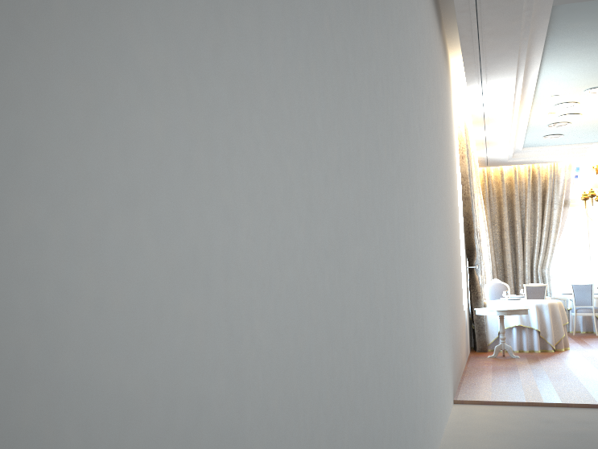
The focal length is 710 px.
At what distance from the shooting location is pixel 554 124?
1464cm

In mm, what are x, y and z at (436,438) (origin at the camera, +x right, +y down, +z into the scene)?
(1014, 1585, 5371)

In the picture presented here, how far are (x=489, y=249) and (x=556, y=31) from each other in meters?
8.47

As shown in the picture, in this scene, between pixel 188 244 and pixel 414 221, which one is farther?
pixel 414 221

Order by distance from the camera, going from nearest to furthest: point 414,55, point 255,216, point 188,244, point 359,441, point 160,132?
point 160,132, point 188,244, point 255,216, point 359,441, point 414,55

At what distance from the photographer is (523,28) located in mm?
8387

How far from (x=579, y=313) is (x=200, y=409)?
15.7 metres

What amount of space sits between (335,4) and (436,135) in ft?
15.5

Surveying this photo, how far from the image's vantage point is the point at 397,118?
157 inches

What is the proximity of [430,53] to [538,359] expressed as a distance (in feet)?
20.0

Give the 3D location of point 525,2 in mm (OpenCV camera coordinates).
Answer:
(2359, -2327, 7555)

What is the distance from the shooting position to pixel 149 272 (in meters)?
1.02

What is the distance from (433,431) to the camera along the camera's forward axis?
5152mm

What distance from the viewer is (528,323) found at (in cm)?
1219

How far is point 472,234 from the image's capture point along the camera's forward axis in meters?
12.5

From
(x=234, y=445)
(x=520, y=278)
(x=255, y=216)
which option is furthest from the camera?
(x=520, y=278)

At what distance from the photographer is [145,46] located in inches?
40.9

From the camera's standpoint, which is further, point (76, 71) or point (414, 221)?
point (414, 221)

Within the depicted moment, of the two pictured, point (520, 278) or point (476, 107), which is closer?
point (476, 107)

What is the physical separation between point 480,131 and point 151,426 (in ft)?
44.6

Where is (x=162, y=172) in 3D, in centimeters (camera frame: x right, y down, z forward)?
(-21, -8, 108)

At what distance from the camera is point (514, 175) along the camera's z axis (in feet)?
60.0

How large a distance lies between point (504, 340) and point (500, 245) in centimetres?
737
